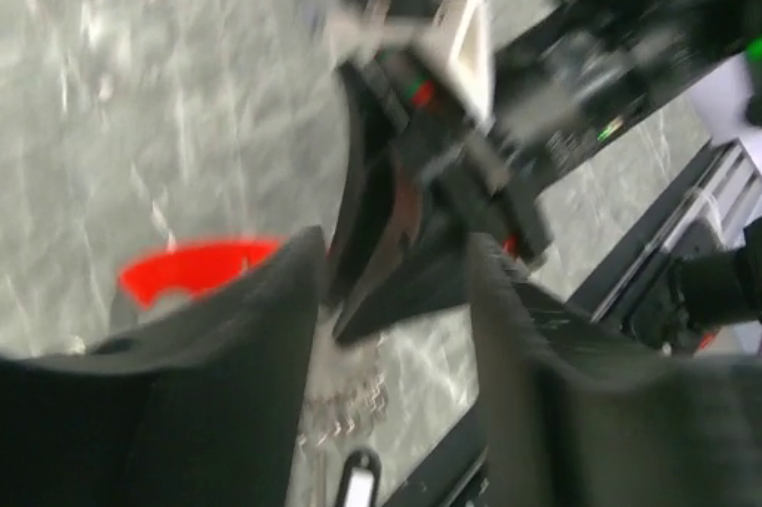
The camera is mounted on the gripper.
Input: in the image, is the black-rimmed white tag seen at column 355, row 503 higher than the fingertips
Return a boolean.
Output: False
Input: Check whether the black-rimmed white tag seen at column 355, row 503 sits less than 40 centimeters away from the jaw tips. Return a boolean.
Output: True
